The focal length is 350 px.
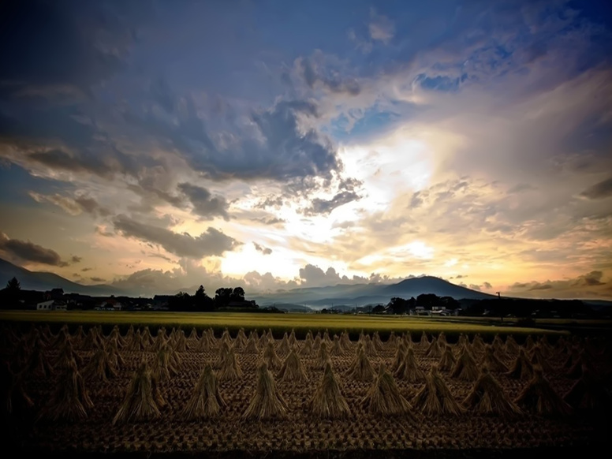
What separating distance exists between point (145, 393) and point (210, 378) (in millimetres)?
1579

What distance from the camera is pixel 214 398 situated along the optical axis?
904cm

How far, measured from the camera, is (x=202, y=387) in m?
9.06

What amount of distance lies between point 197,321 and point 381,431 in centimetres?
2474

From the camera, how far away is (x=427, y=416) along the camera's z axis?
31.0ft

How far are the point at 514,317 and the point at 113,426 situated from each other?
67.5m

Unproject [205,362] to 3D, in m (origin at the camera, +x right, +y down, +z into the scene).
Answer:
(-4.85, 6.44, 16.77)

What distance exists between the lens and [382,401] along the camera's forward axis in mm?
9652

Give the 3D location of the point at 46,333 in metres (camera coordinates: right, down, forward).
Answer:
(-17.04, 6.89, 22.70)

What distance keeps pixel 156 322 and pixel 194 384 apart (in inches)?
718

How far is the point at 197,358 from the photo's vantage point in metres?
18.0

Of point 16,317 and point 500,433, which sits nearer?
point 500,433

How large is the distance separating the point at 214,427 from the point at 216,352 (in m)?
12.7

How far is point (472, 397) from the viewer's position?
10.3m

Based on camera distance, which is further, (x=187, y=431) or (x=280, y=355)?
(x=280, y=355)

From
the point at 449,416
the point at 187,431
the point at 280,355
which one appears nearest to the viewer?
the point at 187,431

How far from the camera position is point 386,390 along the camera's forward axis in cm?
990

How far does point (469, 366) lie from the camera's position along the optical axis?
48.0 feet

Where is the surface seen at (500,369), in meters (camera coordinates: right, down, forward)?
(9.13, 6.61, 16.48)

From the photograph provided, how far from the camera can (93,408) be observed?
8979mm

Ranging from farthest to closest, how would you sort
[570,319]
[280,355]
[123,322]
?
[570,319]
[123,322]
[280,355]

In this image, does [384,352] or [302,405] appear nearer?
[302,405]

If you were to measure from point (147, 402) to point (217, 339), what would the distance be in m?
17.4
